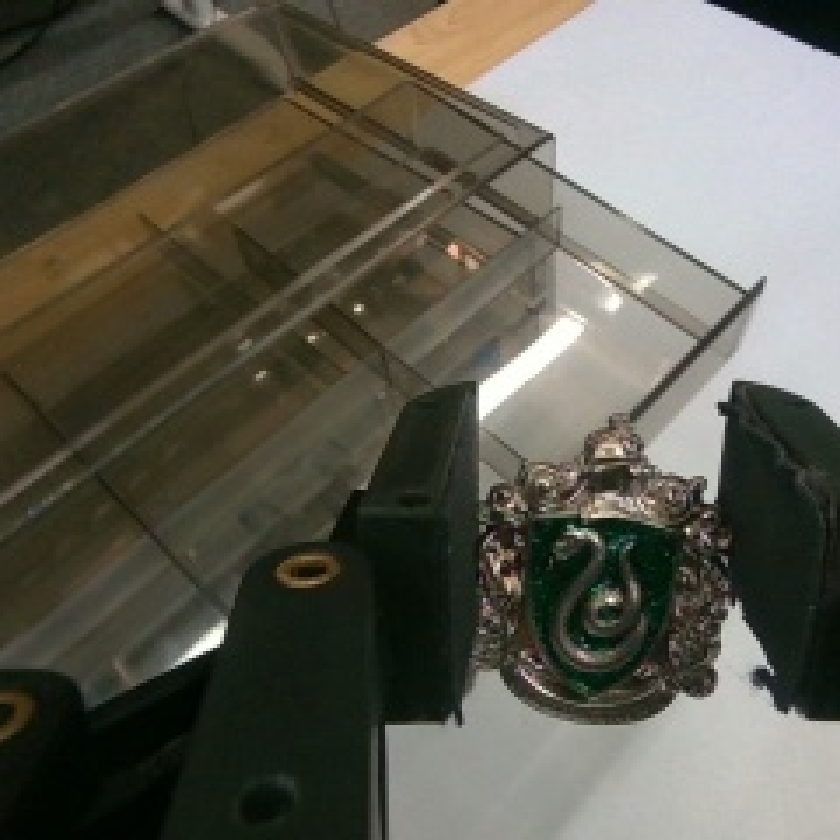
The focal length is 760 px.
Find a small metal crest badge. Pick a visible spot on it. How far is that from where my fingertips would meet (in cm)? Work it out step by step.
Where the fingertips would meet: at (597, 471), depth ≈ 11.4 cm
Small metal crest badge: at (600, 533), depth ≈ 8.3 cm
Ahead = object depth - fingertip depth = 8.3 - 11.4 = -3.1 cm
Right of the fingertips ≈ -0.2 cm
Down from the fingertips ≈ 0.5 cm
Distance = √(ahead² + right² + down²) = √((-3.1)² + (-0.2)² + 0.5²) = 3.1 cm
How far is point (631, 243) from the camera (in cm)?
21.5
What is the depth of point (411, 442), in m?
0.09
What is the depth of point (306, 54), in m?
0.27
